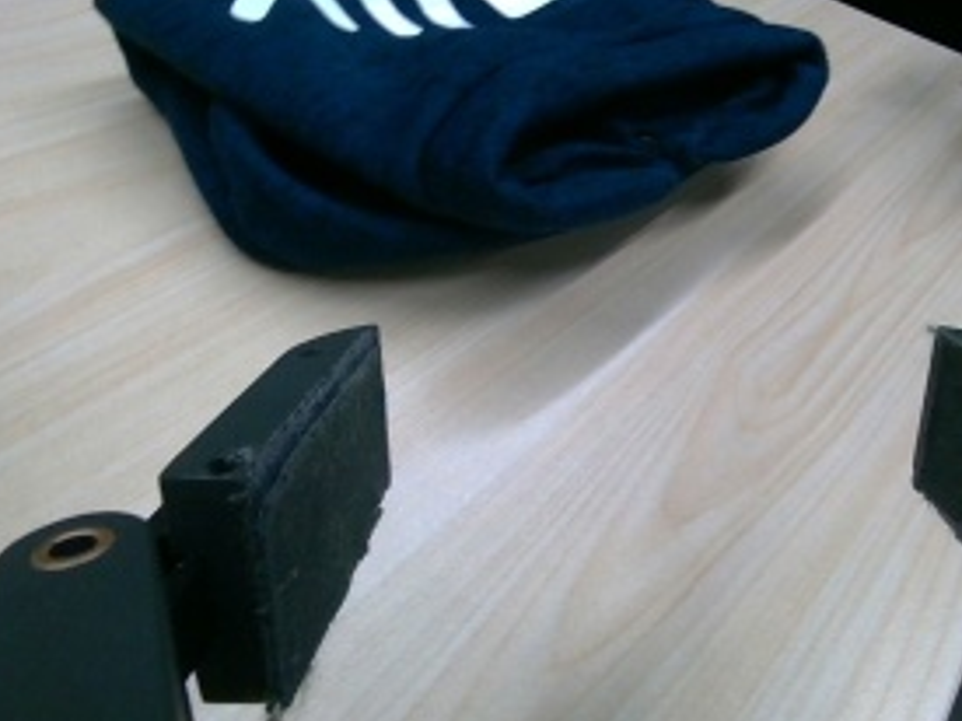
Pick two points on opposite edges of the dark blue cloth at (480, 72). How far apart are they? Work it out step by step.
Physical size ≈ 19.3 cm
Opposite edges: (178, 137), (749, 15)
Size in pixels = √((749 - 178)² + (137 - 15)²) = 584 px
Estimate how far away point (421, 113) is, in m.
0.20
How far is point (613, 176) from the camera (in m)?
0.21
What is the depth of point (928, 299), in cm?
25.6
